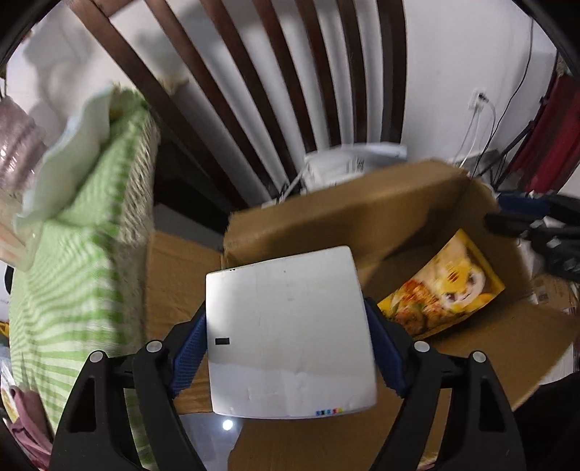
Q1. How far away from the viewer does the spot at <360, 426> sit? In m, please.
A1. Roughly 0.101m

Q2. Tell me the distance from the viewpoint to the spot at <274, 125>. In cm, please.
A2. Roughly 30.1cm

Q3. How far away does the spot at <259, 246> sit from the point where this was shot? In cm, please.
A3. Roughly 23.1cm

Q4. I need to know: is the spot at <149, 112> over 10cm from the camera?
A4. Yes

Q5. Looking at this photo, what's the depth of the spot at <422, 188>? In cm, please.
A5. Roughly 20.5cm

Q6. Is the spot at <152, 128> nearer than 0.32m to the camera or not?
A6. Yes

